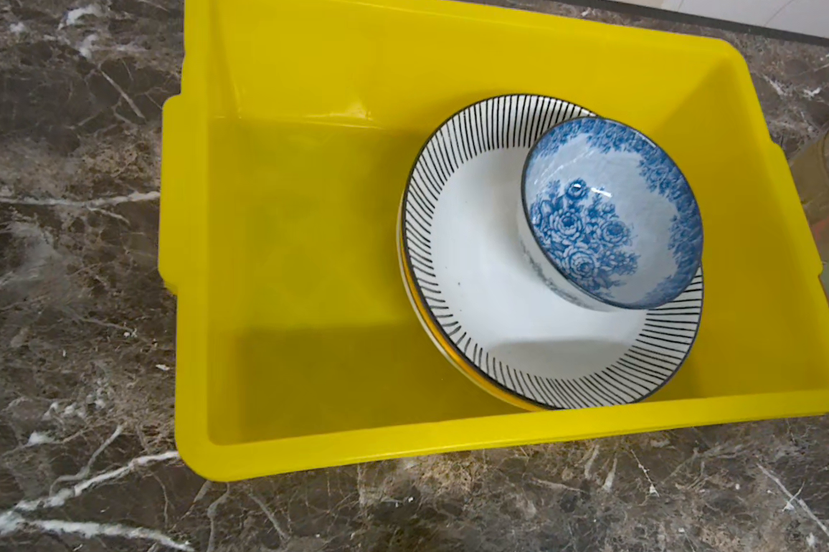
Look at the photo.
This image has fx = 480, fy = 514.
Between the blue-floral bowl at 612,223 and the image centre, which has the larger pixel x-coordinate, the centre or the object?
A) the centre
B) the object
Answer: B
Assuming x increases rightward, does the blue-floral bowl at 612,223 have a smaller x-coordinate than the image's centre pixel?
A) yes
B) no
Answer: B
